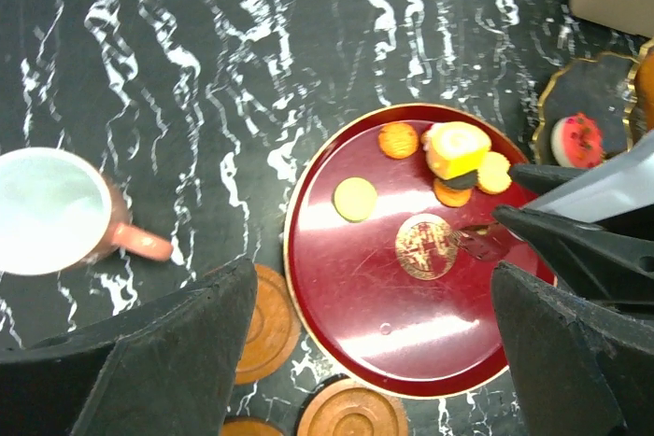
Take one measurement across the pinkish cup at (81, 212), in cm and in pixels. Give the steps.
True size ≈ 7.1 cm
Edge pixels: (81, 159), (81, 264)
Size in pixels = 264 - 159 = 105 px
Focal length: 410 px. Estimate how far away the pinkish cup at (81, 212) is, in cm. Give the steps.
Depth = focal length × true size / size in pixels = 410 × 7.1 / 105 = 27.7 cm
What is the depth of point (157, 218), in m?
0.369
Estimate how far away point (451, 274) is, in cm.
44.0
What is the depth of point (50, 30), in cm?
36.2
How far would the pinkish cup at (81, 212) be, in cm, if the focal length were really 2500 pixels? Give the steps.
Depth = focal length × true size / size in pixels = 2500 × 7.1 / 105 = 169.0 cm
